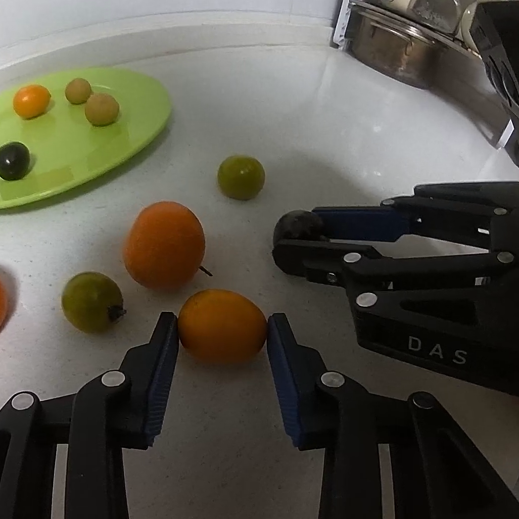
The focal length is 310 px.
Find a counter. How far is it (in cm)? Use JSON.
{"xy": [327, 112], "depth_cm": 30.3}
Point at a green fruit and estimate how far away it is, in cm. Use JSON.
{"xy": [92, 302], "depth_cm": 11.7}
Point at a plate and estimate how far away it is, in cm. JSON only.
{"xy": [125, 142], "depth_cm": 20.0}
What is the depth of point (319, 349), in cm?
13.7
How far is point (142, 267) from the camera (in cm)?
12.7
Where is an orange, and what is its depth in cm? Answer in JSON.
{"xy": [222, 327], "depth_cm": 10.7}
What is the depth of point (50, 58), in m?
0.29
